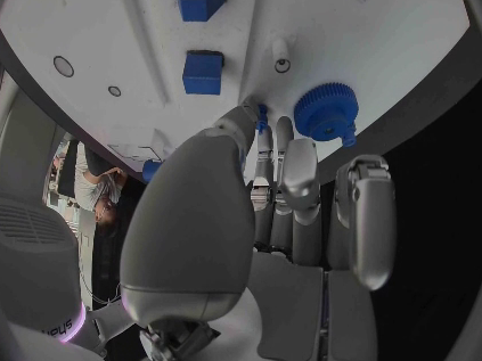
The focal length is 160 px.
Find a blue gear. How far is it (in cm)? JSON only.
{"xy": [325, 109], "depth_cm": 11.3}
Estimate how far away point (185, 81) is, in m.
0.078
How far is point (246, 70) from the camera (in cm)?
10.4
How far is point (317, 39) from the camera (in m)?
0.078
